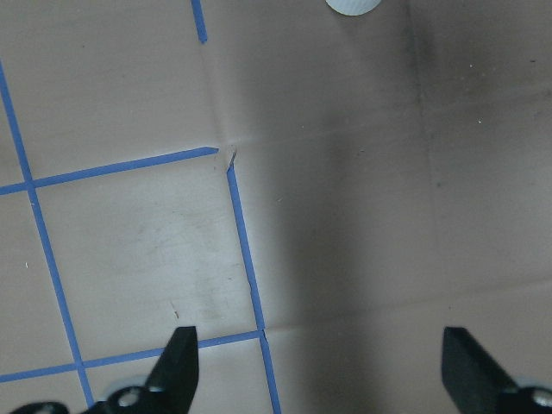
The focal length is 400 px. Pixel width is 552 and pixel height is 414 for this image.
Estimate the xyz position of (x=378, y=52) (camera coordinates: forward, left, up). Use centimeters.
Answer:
(45.7, -10.8, 17.5)

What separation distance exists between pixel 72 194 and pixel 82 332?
17.4cm

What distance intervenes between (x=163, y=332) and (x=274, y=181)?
23.5cm

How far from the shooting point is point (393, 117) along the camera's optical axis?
0.469 metres

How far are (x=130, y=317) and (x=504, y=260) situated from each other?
470 millimetres

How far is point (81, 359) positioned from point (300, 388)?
28.1 centimetres

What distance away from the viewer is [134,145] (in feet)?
1.538

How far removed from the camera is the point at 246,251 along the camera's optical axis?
0.491 m

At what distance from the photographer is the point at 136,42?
450 millimetres

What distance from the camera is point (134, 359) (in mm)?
509

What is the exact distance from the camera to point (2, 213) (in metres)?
0.479

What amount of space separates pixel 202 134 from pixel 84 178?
0.149 m

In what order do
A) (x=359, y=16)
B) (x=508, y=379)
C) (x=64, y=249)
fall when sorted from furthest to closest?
(x=64, y=249)
(x=359, y=16)
(x=508, y=379)

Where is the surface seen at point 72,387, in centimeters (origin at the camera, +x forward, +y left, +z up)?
(51.4, 27.0, -23.2)

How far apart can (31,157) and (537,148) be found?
59.8 centimetres

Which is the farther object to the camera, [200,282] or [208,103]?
[200,282]

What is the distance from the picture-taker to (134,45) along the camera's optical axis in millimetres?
451

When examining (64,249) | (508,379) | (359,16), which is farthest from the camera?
(64,249)

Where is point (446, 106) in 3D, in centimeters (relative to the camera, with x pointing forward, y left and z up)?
(46.8, -18.9, 11.6)

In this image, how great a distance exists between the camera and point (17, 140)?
0.466m

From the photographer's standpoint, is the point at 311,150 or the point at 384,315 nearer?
the point at 311,150

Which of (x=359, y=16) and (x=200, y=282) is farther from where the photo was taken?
(x=200, y=282)

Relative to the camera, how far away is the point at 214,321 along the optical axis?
503mm
